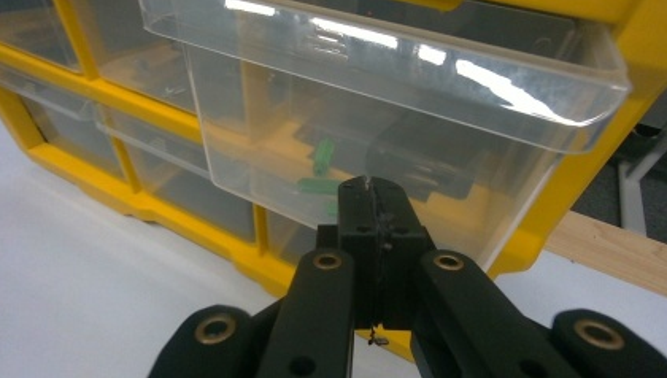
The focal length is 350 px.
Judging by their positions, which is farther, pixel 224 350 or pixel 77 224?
pixel 77 224

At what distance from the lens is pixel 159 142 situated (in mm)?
202

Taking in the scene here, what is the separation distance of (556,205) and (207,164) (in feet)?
0.539

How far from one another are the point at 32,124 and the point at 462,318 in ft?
1.244

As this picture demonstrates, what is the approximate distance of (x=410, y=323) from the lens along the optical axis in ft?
0.270

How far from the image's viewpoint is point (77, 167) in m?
0.289

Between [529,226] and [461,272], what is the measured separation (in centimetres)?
7.1

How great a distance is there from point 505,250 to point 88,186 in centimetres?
30.9

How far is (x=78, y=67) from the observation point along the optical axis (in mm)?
207

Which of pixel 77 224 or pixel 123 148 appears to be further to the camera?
pixel 77 224

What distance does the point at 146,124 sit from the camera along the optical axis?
0.204 m

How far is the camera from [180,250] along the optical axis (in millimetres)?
265

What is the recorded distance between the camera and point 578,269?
0.285 metres

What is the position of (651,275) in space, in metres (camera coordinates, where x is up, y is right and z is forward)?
(-0.078, 0.287, 0.310)

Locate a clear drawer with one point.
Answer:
(370,124)

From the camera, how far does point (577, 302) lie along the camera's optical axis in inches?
10.28

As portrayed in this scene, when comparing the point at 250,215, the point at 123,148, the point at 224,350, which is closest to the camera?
the point at 224,350

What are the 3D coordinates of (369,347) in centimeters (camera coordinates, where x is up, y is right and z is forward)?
(-10.3, 2.3, 22.4)
